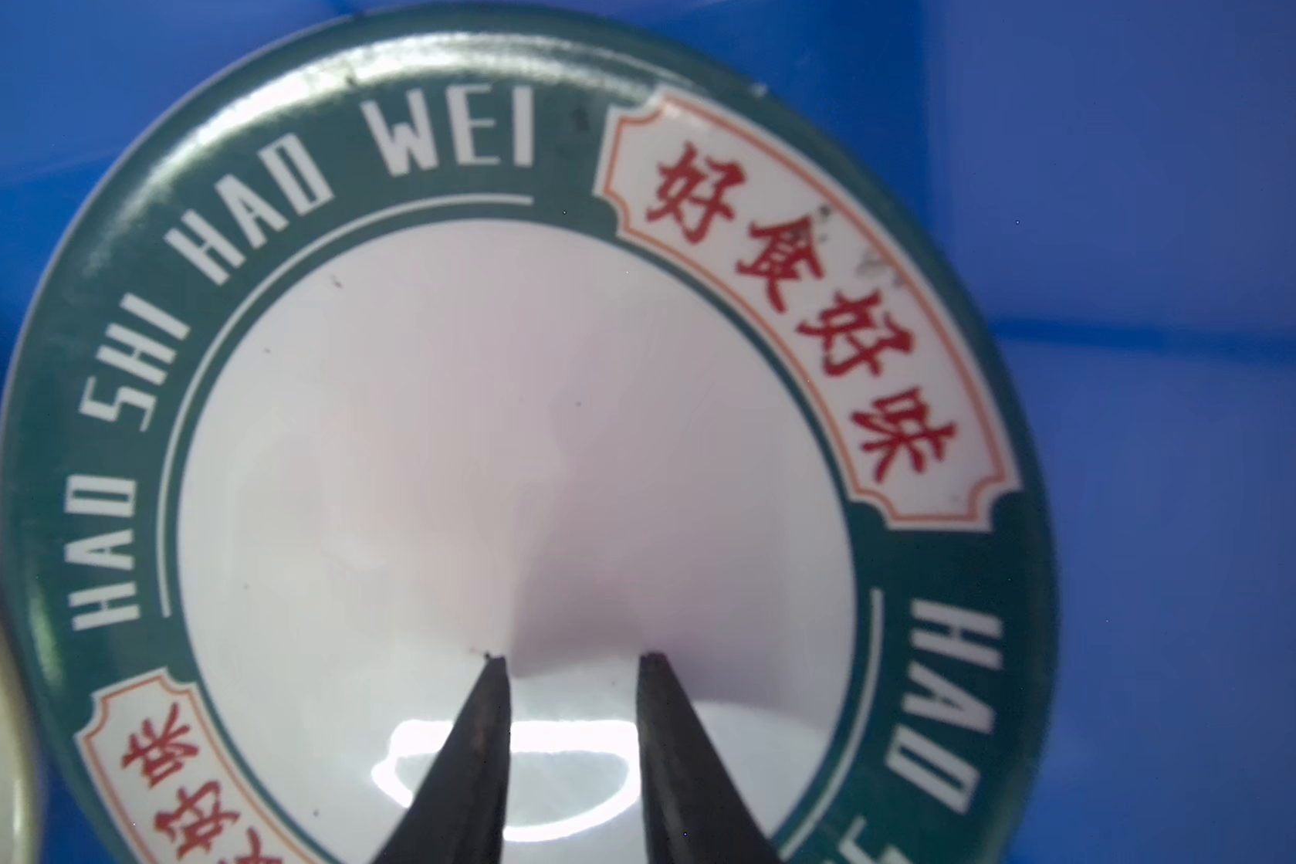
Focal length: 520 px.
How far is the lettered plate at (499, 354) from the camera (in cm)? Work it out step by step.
Real span: about 17.2 cm
Edges: (1, 435), (1026, 435)
Span in pixels = 1026 - 1 = 1025 px
Distance = focal length * real span / span in pixels = 520 * 17.2 / 1025 = 8.7 cm
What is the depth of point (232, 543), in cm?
10.7
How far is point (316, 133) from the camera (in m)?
0.083
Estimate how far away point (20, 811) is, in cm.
10.5
